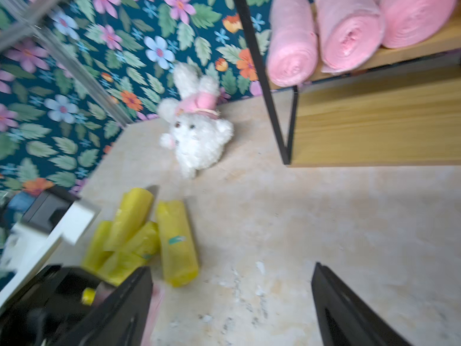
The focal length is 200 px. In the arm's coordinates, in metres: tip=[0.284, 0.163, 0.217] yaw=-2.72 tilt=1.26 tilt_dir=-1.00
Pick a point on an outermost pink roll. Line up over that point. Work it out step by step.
Outermost pink roll: pixel (293, 50)
Spot straight below the gripper: (305, 331)
Offset right in the image ≈ 0.068 m, ignoring height (the point only appears left of the landing spot because of the viewpoint)
Offset up in the image ≈ 0.183 m
Image right, in the arm's axes = (cos(yaw), sin(yaw)) = (cos(-2.72), sin(-2.72)) = (-0.912, -0.409)
Image up, in the arm's axes = (-sin(yaw), cos(yaw)) = (0.409, -0.912)
Move = offset right × image right + offset up × image up = 0.068 × (-0.912, -0.409) + 0.183 × (0.409, -0.912) = (0.013, -0.195) m
New position = tip + move = (0.284, 0.163) + (0.013, -0.195) = (0.297, -0.032) m
Distance to move = √(0.013² + (-0.195)²) = 0.195 m
Lined up before the move (within 0.02 m)? 0.195 ≥ 0.02, so no
